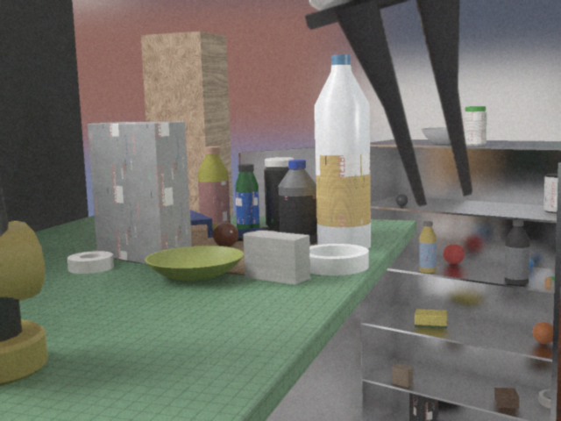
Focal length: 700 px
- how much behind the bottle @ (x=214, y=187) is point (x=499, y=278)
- ~0.81 m.
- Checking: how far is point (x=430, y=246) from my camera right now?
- ~2.21 m.
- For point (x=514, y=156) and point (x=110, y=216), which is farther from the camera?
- Point (x=514, y=156).
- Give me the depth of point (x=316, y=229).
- ~1.20 m.
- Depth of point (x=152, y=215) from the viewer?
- ~1.06 m.
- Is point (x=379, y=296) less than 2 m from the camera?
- No.
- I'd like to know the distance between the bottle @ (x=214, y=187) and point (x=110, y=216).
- ~0.26 m.
